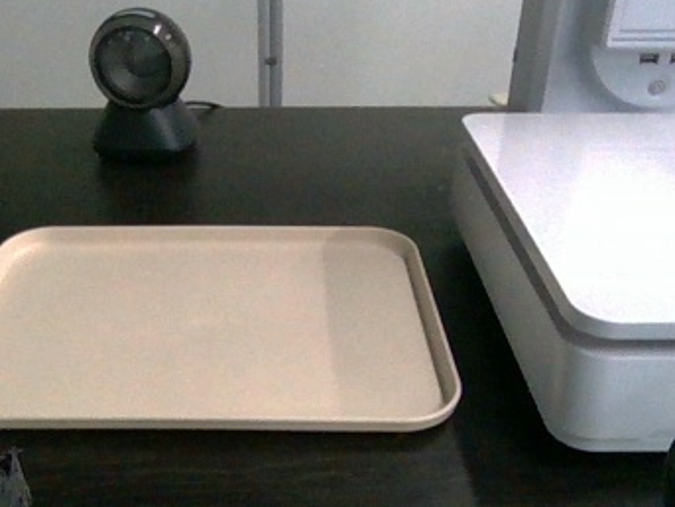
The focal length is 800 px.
Can you tell how far the spot at pixel (69, 504) is from the camera? Measure in centimeters. Digits only. 36.2
Distance of the spot at pixel (388, 409) from the lens? Measure in centimeters. Digits only. 42.7
Depth of the spot at pixel (231, 274) from the viewer? Measure in centimeters. Digits only. 54.6
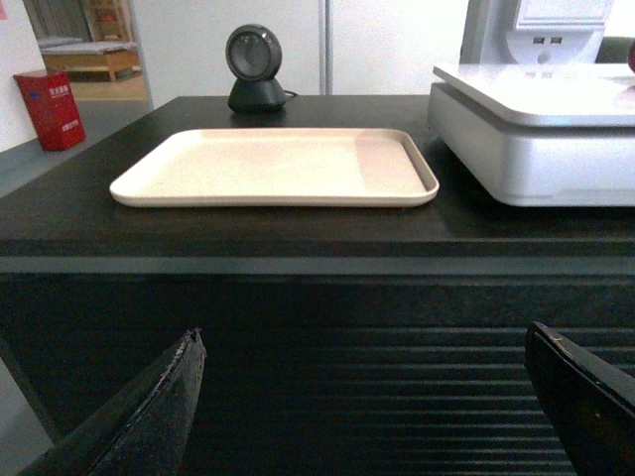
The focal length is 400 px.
Can you tell how far the spot at pixel (579, 361) is from the camera? Measure in centimeters. Digits only. 8.2
Distance of the spot at pixel (458, 437) from the lens? Measure in centimeters. Digits only. 41.1
Depth of the spot at pixel (613, 288) from the viewer? Measure in centimeters. Digits only. 31.7
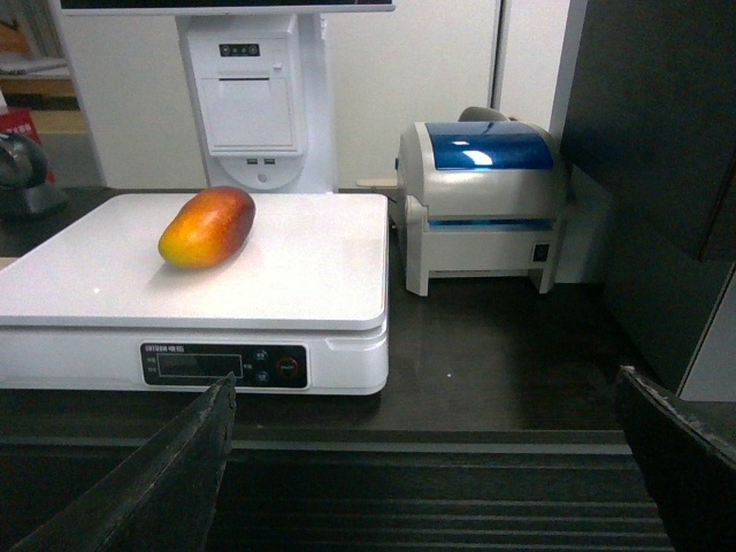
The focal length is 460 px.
Can you tell how far the spot at pixel (607, 222) is from the camera? Measure in centimeters. Digits only. 50.8
Distance of the spot at pixel (406, 415) from the lens? Measure in centimeters. Digits only. 38.3
Depth of the spot at pixel (651, 361) from the viewer? Measure in centimeters. Digits only. 43.0
